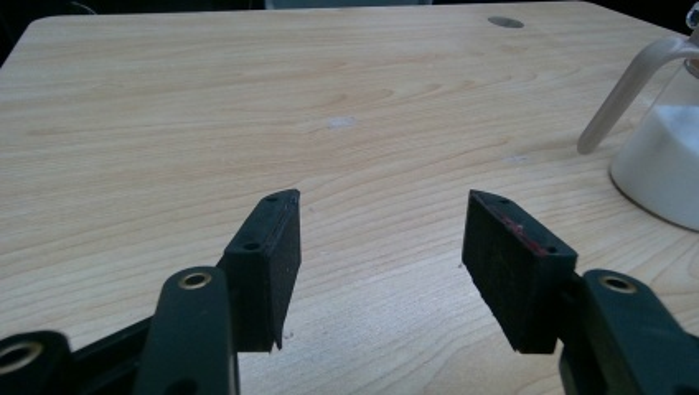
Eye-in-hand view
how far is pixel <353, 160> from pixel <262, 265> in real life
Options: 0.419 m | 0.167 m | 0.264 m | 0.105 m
0.167 m
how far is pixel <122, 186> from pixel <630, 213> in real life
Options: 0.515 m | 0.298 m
0.298 m
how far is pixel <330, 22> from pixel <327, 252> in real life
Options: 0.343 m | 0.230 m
0.343 m
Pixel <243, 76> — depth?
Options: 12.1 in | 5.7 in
12.1 in
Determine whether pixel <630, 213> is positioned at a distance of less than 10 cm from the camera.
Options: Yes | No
No
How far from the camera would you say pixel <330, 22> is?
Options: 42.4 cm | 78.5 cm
42.4 cm
